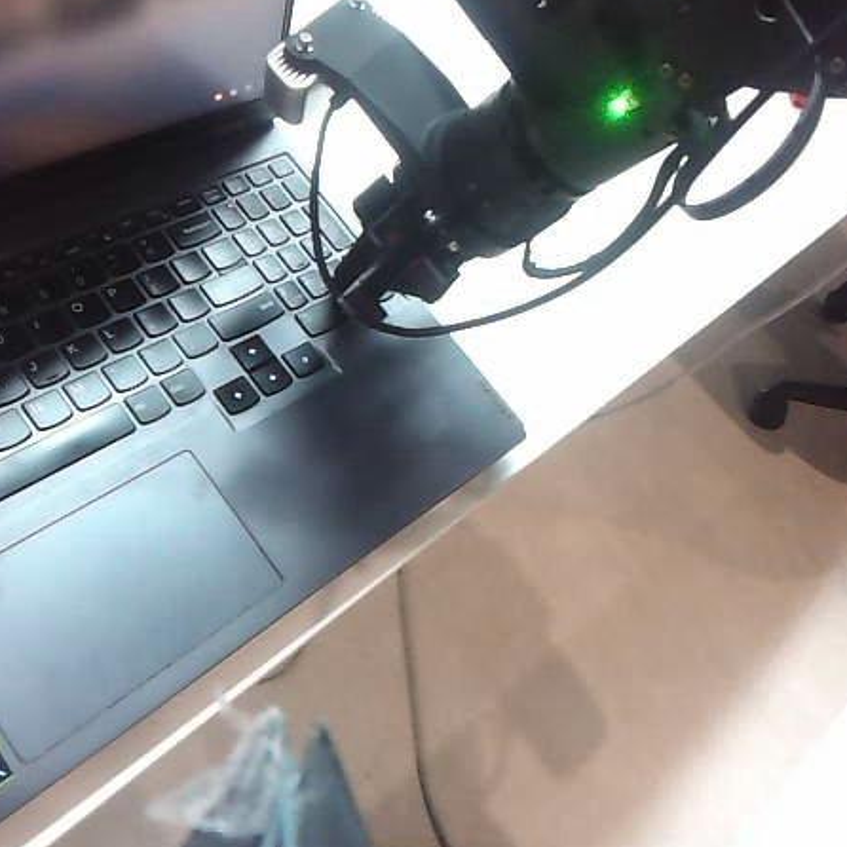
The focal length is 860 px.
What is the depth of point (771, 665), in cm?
135.9
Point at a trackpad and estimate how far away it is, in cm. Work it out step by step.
Position in the image: (61, 623)
Opposite edges: (55, 525), (154, 673)
Size in the image = √((154 − 55)² + (673 − 525)²) = 178 px
Actual size ≈ 7.4 cm
Depth = focal length × actual size / size in the image = 860 × 7.4 / 178 = 35.8 cm
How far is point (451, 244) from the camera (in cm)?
37.3
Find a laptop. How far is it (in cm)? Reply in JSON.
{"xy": [75, 424], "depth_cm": 38.1}
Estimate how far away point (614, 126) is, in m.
0.301
